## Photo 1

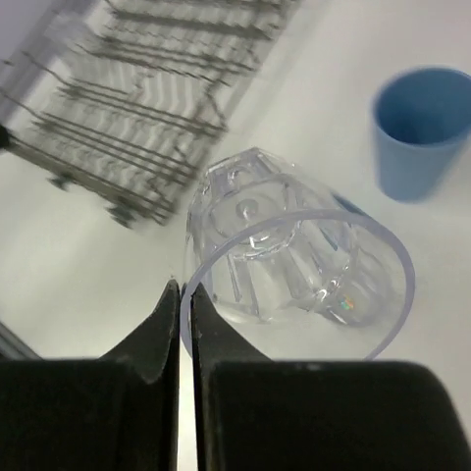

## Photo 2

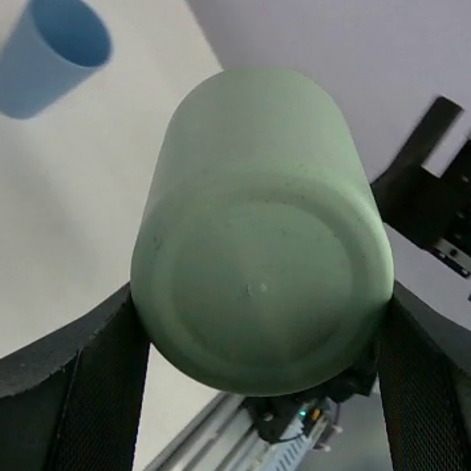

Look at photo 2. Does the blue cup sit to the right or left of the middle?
Left.
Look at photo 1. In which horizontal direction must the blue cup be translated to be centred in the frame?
Left.
